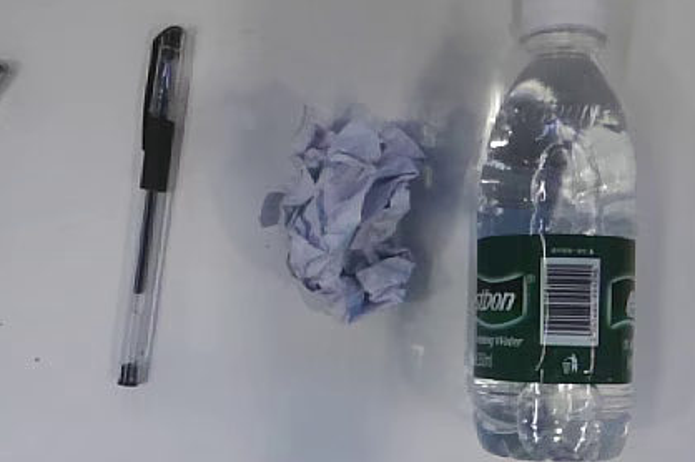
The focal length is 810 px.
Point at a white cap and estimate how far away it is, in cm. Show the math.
Position in the image: (561, 4)
Endpoints: (520, 9), (603, 5)
Apparent size = sqrt((603 - 520)^2 + (9 - 5)^2) = 83 px
True size: about 3.1 cm
Distance = focal length * true size / apparent size = 810 * 3.1 / 83 = 30.3 cm
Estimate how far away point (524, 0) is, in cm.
31.4
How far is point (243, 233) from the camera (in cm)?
35.1
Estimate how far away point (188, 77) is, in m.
0.349
